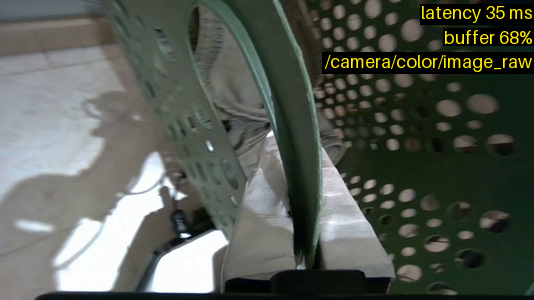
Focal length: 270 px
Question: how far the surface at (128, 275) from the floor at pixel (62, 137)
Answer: 34.5 centimeters

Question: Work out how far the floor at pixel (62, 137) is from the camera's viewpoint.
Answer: 61.3 centimeters

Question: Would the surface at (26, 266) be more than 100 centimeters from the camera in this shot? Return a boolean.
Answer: false

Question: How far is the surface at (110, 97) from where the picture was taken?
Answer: 66.8 centimeters

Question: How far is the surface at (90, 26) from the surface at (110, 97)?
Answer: 16.0 centimeters

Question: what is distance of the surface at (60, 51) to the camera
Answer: 63.5 centimeters

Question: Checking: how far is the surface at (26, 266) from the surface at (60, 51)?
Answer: 47.8 centimeters

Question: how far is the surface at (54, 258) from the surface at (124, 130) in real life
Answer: 31.6 centimeters

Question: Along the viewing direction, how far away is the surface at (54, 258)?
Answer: 57.6 centimeters

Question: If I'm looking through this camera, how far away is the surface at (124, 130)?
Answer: 67.2 centimeters

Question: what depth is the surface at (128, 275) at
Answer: 61.4 centimeters

